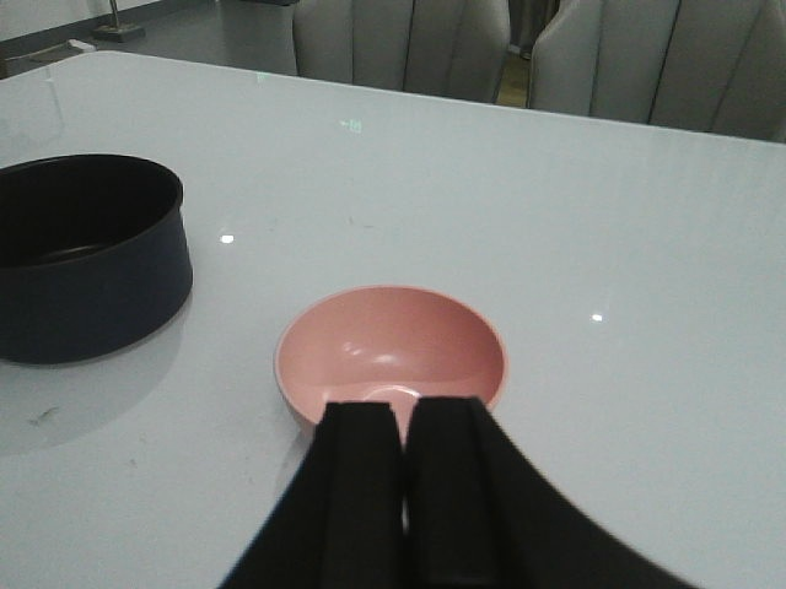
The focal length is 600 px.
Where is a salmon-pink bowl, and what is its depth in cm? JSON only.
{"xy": [392, 349], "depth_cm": 40.8}
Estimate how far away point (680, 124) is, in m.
1.10
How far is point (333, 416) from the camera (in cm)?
10.4
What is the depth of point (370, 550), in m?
0.08
